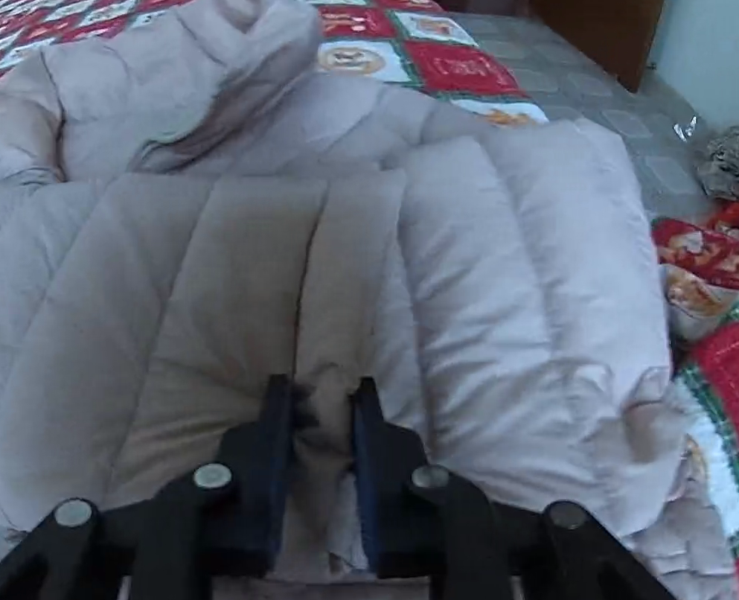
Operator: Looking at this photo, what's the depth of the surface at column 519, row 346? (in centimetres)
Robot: 13.3 centimetres.
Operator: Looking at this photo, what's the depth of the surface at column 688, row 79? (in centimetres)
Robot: 136.0 centimetres.
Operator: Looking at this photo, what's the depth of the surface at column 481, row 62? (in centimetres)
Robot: 33.9 centimetres.
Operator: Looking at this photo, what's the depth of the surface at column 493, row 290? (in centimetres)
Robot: 14.2 centimetres.
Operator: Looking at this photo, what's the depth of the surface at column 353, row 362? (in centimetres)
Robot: 11.9 centimetres.
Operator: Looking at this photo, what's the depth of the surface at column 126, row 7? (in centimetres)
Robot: 44.5 centimetres.
